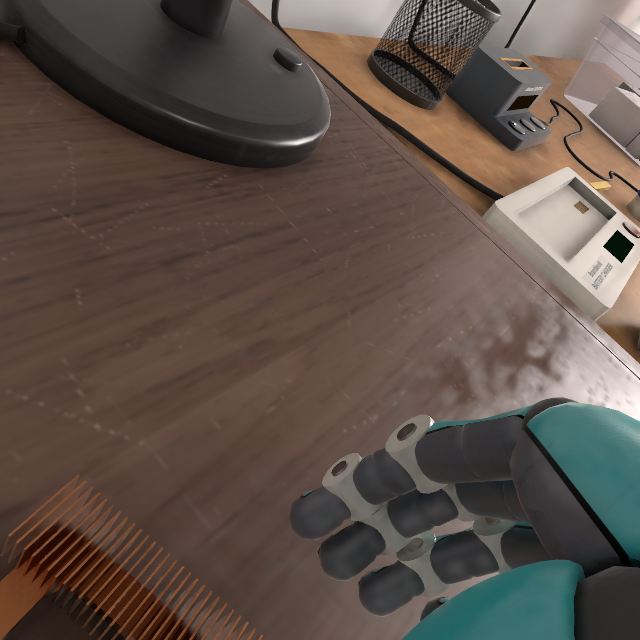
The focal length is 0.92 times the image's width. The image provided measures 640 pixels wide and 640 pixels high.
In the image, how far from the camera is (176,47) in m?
0.268

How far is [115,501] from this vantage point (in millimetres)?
142

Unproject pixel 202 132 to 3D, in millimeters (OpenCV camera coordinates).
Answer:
(-49, -79, 249)

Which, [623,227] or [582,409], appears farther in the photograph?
[623,227]

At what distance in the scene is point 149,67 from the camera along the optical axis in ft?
0.813

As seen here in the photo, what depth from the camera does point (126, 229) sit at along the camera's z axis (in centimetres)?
20.5

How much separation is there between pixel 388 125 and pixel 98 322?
36.5cm

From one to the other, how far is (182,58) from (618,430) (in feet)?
0.832

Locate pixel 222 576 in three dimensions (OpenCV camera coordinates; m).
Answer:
(-0.024, 0.062, 0.143)

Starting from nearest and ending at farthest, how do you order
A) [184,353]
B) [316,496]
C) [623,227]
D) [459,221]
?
[316,496], [184,353], [459,221], [623,227]

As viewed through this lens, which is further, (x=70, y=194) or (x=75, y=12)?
(x=75, y=12)

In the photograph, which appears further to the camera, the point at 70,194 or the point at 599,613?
the point at 70,194

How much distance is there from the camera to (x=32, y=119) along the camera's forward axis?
218 millimetres

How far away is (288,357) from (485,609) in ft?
0.500

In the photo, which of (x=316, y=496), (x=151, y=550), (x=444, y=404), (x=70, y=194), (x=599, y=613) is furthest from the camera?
(x=444, y=404)

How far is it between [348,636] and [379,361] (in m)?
0.103

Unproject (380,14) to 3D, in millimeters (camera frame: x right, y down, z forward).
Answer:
(69, -348, 676)

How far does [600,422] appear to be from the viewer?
7.3cm

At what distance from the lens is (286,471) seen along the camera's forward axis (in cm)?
17.3

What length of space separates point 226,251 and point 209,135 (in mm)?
59

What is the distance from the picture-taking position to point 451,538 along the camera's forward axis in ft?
0.390

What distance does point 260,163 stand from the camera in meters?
0.275

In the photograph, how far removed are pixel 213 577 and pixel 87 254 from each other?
4.19 inches
